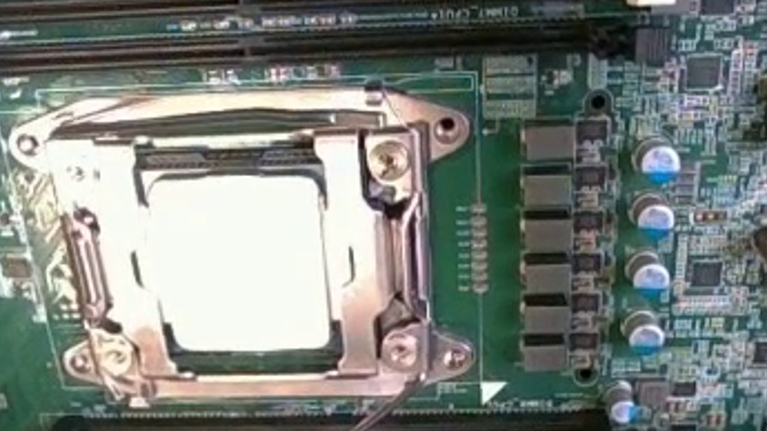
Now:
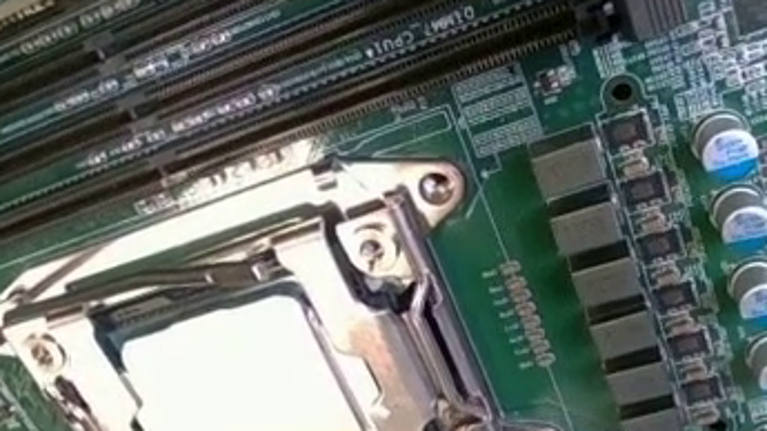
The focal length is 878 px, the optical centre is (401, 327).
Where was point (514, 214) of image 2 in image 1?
[495, 168]
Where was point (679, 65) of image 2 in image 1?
[641, 95]
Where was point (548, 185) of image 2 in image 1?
[531, 150]
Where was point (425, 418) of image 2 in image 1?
[380, 308]
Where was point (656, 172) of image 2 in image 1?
[603, 166]
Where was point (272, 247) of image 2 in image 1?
[313, 138]
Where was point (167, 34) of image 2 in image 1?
out of view
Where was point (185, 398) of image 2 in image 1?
[188, 243]
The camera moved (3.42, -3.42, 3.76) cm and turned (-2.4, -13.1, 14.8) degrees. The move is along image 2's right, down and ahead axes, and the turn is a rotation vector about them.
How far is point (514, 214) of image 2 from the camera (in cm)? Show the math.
Match in image 1: (495, 168)
Lens distortion: small
Without the rotation = (495, 168) rotated by (2.4, 13.1, -14.8) degrees = (654, 75)
Parallax in x = 654 - 514 = 140 px
Pixels from centre = 654 - 401 = 253 px
Depth = (focal length * move right - pixels from centre * move ahead) / parallax = (878 * 3.42 - 253 * 3.76) / 140 = (3002.76 - 951.28) / 140 = 2051.48 / 140 = 14.7 cm
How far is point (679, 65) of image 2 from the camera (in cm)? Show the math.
Match in image 1: (641, 95)
Lens distortion: small
Without the rotation = (641, 95) rotated by (2.4, 13.1, -14.8) degrees = (796, -54)
Parallax in y = -54 - 65 = -119 px
Pixels from centre = -54 - 327 = -381 px
Depth = (focal length * move down - pixels from centre * move ahead) / parallax = (878 * (-3.42) - (-381) * 3.76) / (-119) = (-3002.76 - (-1432.56)) / (-119) = -1570.2 / (-119) = 13.2 cm
